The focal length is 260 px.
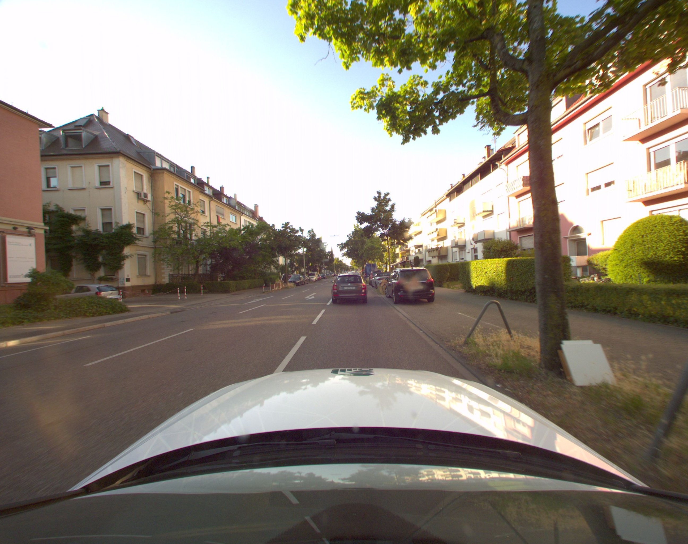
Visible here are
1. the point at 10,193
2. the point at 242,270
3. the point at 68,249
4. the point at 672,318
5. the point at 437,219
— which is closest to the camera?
the point at 672,318

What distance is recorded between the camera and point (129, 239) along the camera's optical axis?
21.1 m

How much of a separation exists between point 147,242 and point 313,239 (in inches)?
1021

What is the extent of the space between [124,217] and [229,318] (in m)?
19.9

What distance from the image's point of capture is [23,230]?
14835mm

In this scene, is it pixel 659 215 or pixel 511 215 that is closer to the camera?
pixel 659 215

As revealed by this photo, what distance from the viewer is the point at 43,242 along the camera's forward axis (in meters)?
15.8

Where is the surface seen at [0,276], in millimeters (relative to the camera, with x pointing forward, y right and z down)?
(13808, -18700, 292)

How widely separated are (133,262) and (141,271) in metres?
1.30

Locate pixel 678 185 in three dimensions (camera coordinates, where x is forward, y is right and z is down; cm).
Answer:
(1048, 1343, -343)

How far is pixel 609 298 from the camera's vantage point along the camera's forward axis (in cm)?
693

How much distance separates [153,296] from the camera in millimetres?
22122

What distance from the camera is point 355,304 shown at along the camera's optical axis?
12.2 metres

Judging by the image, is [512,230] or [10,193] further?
[512,230]

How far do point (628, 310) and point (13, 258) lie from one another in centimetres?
2673

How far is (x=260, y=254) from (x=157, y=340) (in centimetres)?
2027

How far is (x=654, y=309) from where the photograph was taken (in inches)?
238

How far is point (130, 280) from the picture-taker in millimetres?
21796

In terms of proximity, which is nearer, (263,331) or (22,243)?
(263,331)

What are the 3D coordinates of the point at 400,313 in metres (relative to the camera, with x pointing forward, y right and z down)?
(9.29, 1.87, 1.52)

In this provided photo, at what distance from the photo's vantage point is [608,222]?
47.0 feet

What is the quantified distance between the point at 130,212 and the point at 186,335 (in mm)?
22242

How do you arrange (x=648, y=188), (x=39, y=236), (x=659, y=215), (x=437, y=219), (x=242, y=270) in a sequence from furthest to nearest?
(x=437, y=219), (x=242, y=270), (x=39, y=236), (x=648, y=188), (x=659, y=215)
